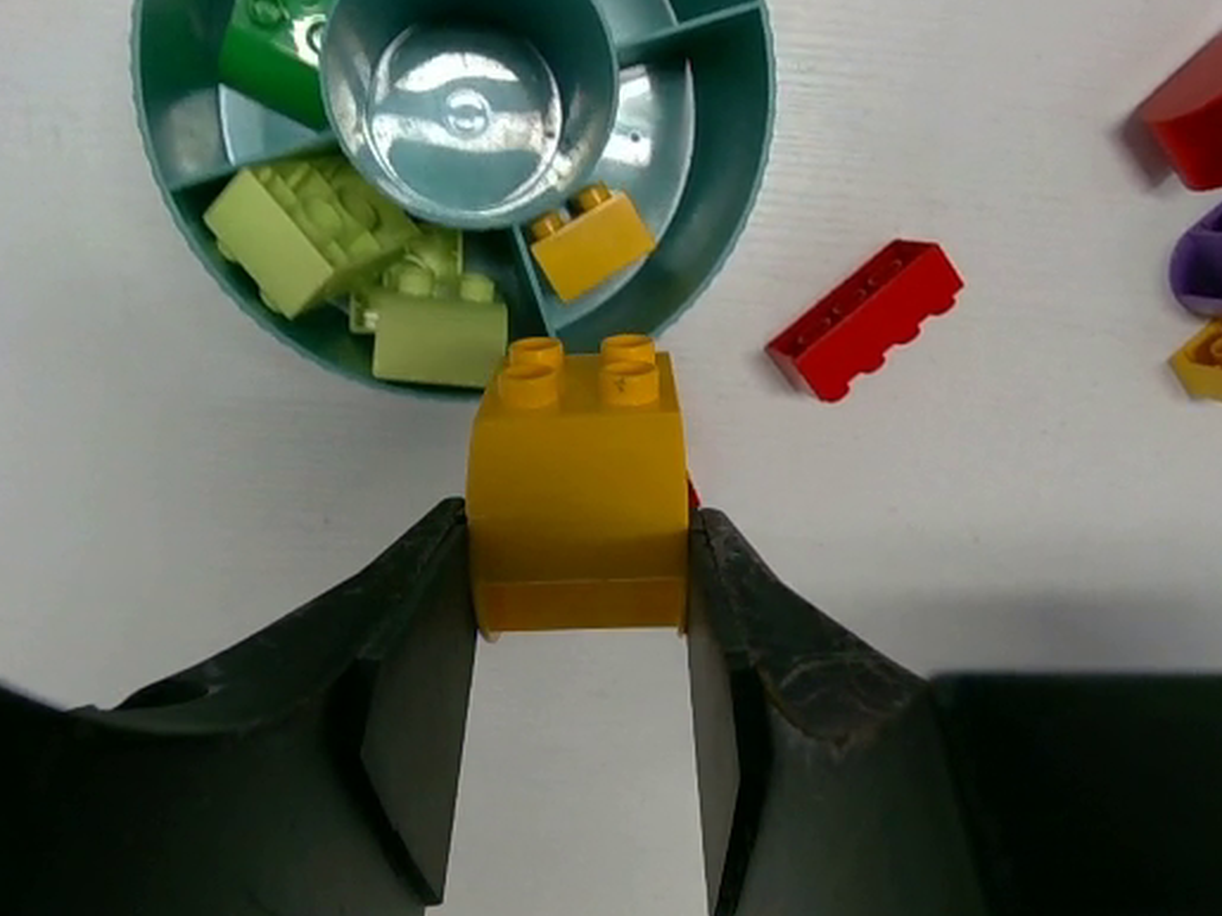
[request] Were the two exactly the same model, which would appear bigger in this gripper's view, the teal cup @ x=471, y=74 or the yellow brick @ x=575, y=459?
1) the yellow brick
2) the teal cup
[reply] 1
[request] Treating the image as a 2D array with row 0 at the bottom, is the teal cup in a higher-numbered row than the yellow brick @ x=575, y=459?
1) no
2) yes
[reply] 2
